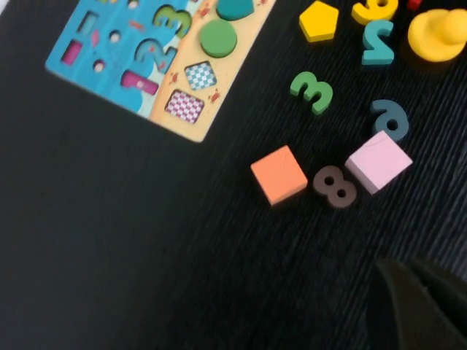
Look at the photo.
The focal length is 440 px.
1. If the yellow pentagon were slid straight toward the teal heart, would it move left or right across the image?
Left.
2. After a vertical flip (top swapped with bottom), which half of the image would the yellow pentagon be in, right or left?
Right.
